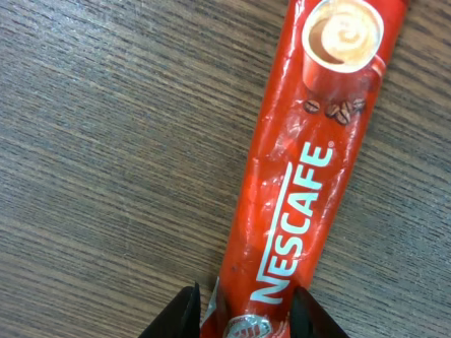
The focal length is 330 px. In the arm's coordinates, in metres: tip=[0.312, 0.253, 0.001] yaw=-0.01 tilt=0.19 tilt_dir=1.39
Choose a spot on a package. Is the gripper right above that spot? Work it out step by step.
Package: at (339, 31)
Where the gripper would land: (243, 302)
Gap right in the image ≈ 0.021 m
Gap up in the image ≈ 0.072 m
Image right, in the arm's axes = (cos(yaw), sin(yaw)) = (cos(-0.01), sin(-0.01)) = (1.000, -0.010)
Image up, in the arm's axes = (-sin(yaw), cos(yaw)) = (0.010, 1.000)
Move = gap right × image right + gap up × image up = 0.021 × (1.000, -0.010) + 0.072 × (0.010, 1.000) = (0.022, 0.072) m
Target = tip + move = (0.312, 0.253) + (0.022, 0.072) = (0.334, 0.325) m
Distance to move = √(0.022² + 0.072²) = 0.075 m
Lined up (within 0.02 m)? 0.075 ≥ 0.02, so no
